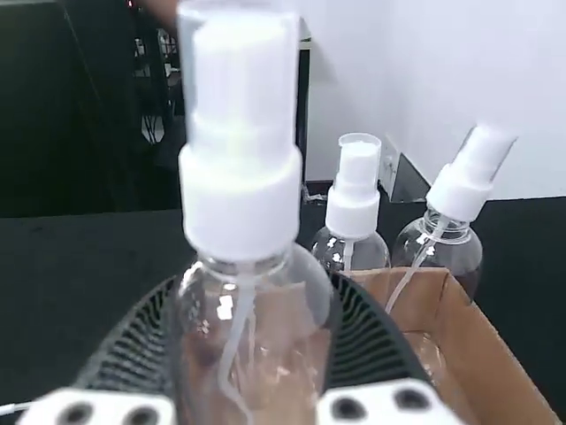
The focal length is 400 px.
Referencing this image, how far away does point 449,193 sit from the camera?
0.175m

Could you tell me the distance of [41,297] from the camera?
0.895ft

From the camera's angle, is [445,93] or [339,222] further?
[445,93]

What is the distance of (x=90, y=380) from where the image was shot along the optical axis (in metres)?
0.081

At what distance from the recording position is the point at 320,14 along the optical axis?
145.7 cm

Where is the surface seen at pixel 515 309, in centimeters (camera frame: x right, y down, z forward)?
(16.3, 6.9, 27.6)

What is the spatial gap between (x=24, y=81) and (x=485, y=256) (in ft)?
1.967

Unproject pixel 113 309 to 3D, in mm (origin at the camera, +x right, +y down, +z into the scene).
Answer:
(-106, 65, 262)

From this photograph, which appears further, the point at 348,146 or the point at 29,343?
the point at 29,343

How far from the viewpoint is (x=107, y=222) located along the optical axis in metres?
0.338

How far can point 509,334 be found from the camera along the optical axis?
25.8cm

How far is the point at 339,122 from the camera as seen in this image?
5.406ft

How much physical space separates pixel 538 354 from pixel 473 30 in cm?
79.7

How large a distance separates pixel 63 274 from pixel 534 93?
76.5cm

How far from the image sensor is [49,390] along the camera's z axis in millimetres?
218

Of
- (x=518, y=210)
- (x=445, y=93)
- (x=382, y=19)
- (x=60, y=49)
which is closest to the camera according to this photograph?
(x=518, y=210)

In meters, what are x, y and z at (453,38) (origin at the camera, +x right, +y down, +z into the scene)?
(0.403, -0.390, 0.927)

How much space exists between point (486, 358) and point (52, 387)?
22.8cm

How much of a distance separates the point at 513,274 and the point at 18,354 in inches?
13.38

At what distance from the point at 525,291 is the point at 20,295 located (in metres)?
0.354

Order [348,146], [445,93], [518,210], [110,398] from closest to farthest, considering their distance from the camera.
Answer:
[110,398]
[348,146]
[518,210]
[445,93]

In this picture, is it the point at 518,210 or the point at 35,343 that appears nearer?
the point at 35,343

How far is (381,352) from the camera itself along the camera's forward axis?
9.1 cm
